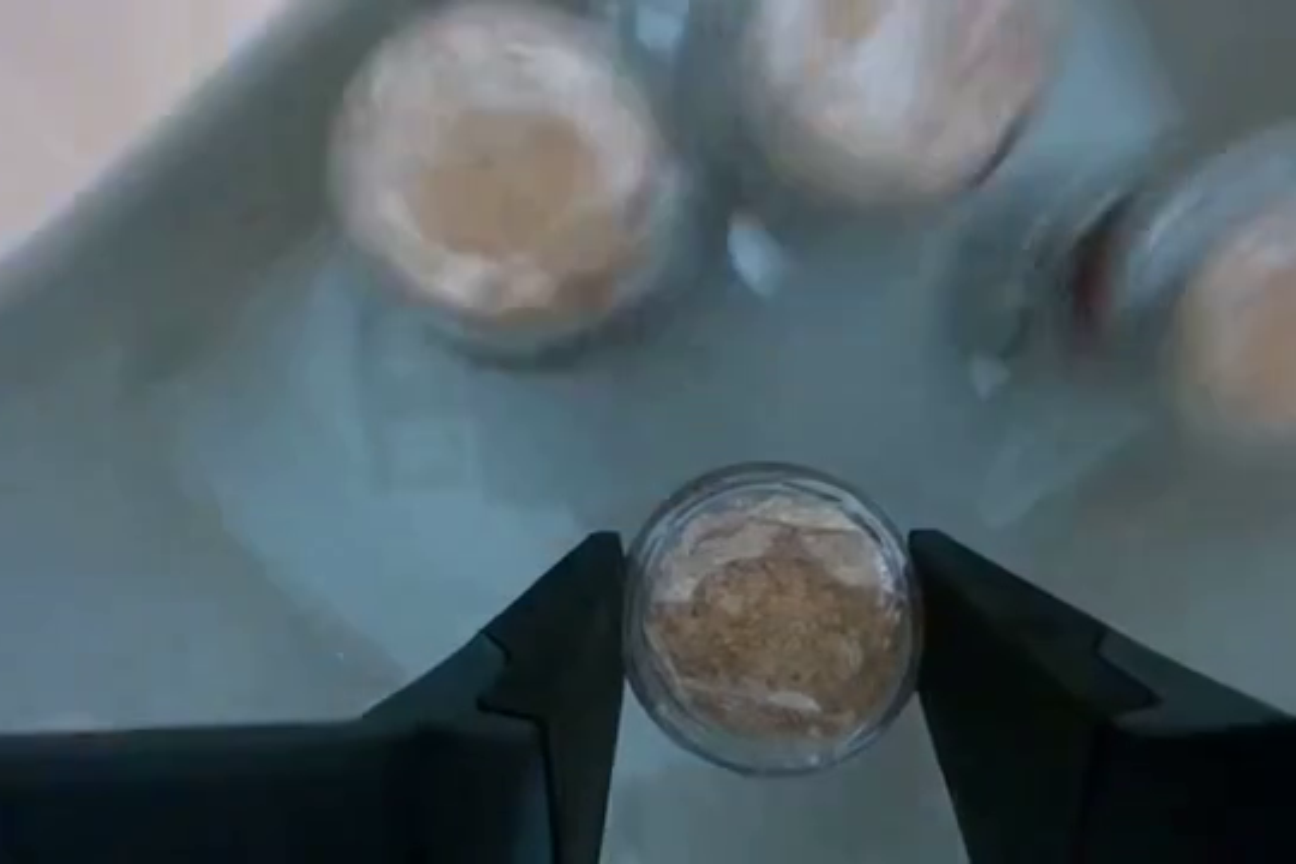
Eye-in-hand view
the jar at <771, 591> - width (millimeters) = 35
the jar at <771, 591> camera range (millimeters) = 92
